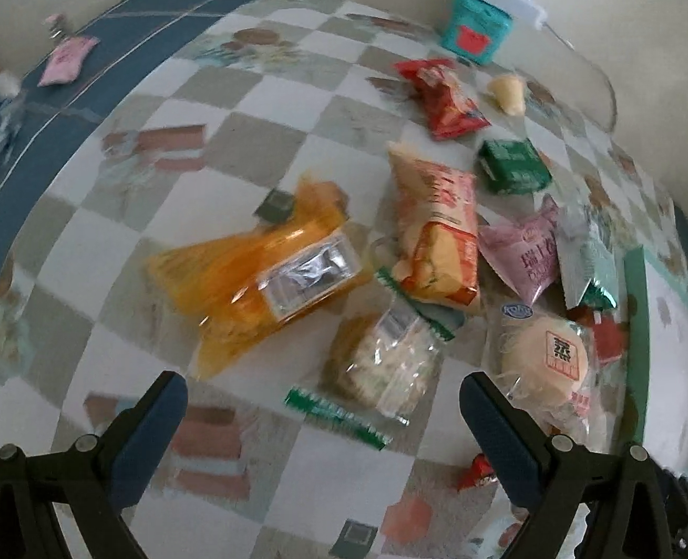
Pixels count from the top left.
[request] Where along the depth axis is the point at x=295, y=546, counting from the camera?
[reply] 12.5 cm
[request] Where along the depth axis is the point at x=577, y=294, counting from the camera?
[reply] 15.8 cm
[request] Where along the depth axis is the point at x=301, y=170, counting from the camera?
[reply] 21.0 cm
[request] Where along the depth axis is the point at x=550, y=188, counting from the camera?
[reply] 26.4 cm
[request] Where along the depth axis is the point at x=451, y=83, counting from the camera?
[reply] 23.0 cm
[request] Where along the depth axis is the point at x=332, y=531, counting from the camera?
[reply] 13.2 cm
